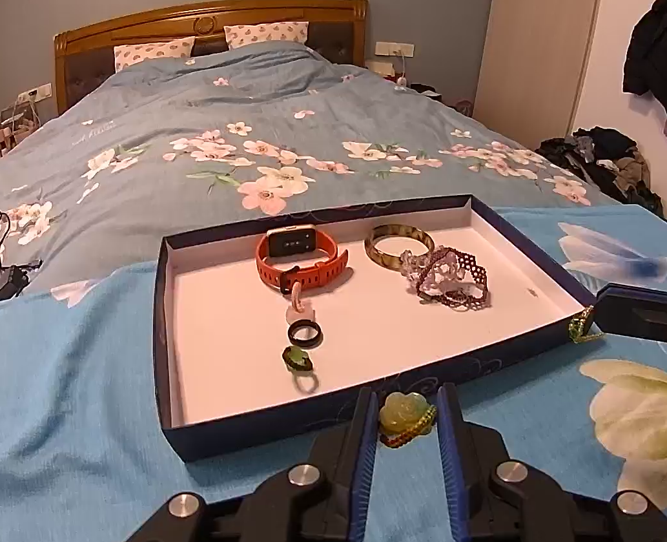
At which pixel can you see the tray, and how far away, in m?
[336,407], 0.196 m

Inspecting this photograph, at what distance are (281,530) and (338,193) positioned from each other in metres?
0.553

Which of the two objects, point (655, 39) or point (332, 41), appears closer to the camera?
point (655, 39)

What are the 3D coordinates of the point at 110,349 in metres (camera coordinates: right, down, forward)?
(-0.159, 0.051, 0.245)

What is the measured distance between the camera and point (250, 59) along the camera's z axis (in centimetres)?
166.5

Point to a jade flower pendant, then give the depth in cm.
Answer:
(402, 416), 11.6 cm

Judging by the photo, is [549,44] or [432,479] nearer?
[432,479]

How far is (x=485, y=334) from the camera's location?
0.263 m

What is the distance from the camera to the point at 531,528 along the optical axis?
0.054m

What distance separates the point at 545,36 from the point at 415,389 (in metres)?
2.335

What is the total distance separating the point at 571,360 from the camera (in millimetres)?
240

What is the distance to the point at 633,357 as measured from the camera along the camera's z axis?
9.31 inches

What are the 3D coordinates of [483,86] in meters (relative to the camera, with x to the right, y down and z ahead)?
(0.967, -1.286, 2.373)

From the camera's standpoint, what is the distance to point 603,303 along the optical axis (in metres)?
0.144

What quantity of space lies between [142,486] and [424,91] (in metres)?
2.540

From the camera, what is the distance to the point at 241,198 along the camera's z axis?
0.542 metres

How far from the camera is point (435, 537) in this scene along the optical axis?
151mm

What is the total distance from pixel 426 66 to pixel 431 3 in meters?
0.437

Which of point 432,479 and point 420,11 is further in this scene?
point 420,11
